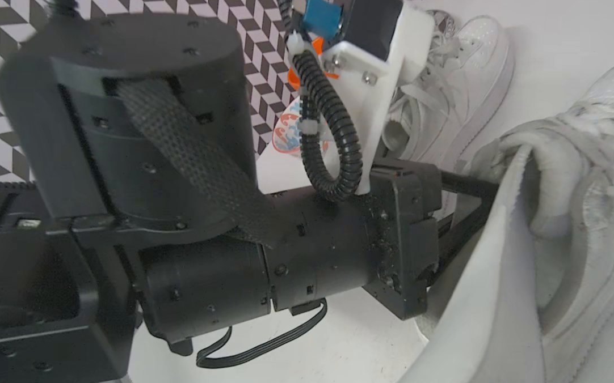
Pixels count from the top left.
Going straight from the surface at 281,249 to the surface at 289,251 covers 0.4 centimetres.
Checking the surface at 281,249 against the surface at 135,113, the farther from the camera turns out to be the surface at 281,249.
Given the surface at 576,88 and the surface at 99,188, the farther one from the lens is the surface at 576,88.
By my estimate, the surface at 289,251 is 16.9 centimetres from the camera.
The distance from the camera to the surface at 345,0 is 18.8 centimetres.
The surface at 345,0 and the surface at 99,188 are 13.2 centimetres apart.
